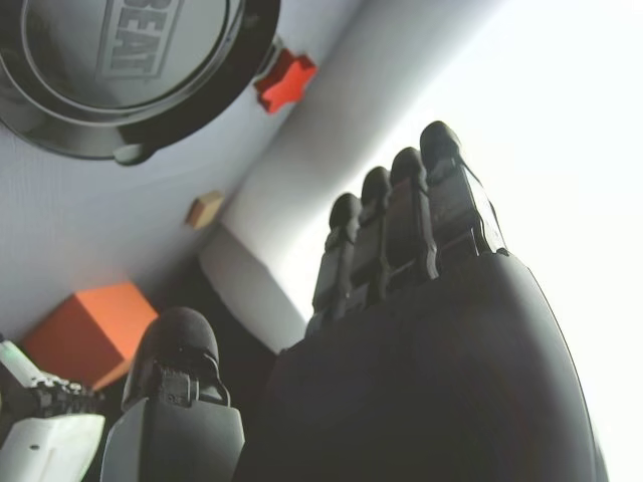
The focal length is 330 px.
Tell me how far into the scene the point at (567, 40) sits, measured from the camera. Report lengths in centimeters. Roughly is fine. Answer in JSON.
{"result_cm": 27}
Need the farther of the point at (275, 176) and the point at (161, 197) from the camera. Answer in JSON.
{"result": "point at (275, 176)"}
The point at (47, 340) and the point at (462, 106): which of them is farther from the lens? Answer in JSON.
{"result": "point at (47, 340)"}
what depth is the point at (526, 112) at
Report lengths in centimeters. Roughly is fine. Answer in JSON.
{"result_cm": 31}
